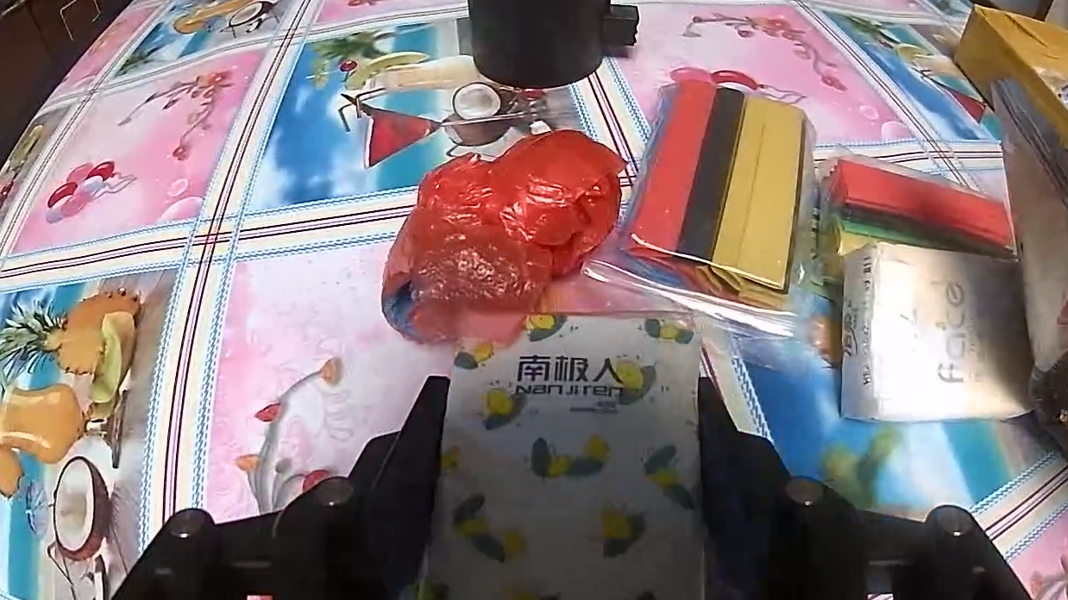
The distance from the camera to the red plastic bag at column 486, row 238 is 117 mm.
Judging from the image, the red plastic bag at column 486, row 238 is about 69 mm long.
